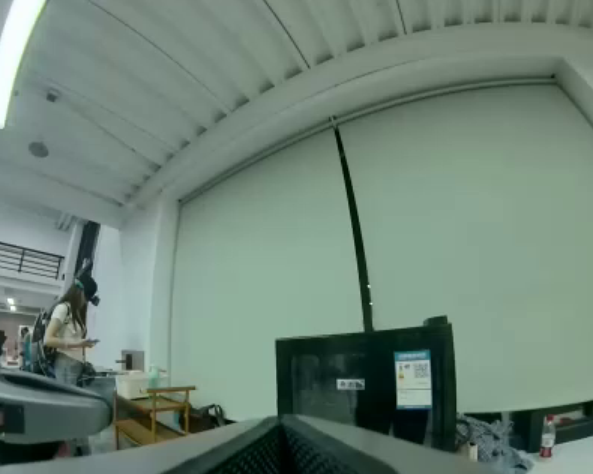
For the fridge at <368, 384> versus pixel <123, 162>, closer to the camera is the fridge at <368, 384>.
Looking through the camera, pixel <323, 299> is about 1224 mm away.
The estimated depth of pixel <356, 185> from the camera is 1416 mm.
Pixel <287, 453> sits 71 mm from the camera.
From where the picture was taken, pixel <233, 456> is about 50 mm away.
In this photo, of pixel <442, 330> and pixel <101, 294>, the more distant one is pixel <101, 294>.
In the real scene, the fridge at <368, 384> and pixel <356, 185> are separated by 1235 mm, point to point.
